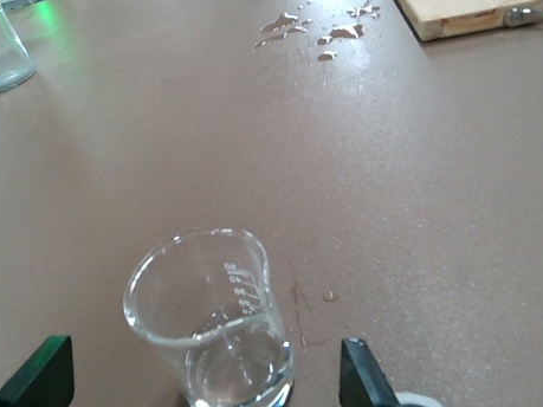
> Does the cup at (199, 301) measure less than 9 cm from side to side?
yes
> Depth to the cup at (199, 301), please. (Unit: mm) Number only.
216
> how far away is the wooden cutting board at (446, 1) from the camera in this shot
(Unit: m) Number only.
0.380
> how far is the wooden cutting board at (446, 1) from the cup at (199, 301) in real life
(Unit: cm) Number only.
32.7
